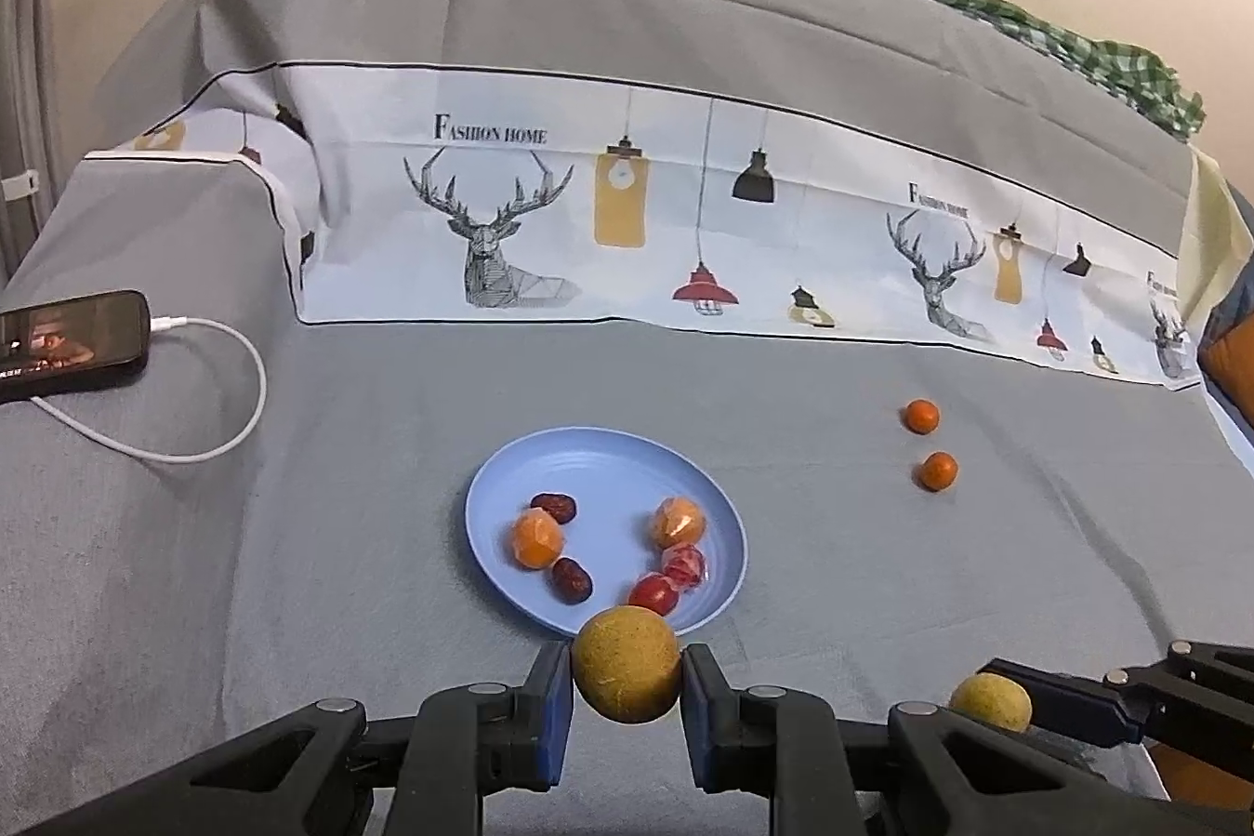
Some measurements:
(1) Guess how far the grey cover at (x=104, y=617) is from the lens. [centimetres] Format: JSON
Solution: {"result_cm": 22.7}
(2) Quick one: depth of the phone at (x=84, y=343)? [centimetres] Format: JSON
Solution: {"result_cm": 27.3}
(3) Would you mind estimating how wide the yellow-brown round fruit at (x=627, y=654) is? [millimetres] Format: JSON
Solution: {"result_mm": 21}
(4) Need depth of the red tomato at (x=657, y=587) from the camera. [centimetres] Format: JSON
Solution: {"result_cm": 44.1}
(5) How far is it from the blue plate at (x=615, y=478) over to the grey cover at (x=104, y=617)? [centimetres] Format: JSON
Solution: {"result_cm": 37.6}
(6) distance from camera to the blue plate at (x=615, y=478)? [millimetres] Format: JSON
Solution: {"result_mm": 532}
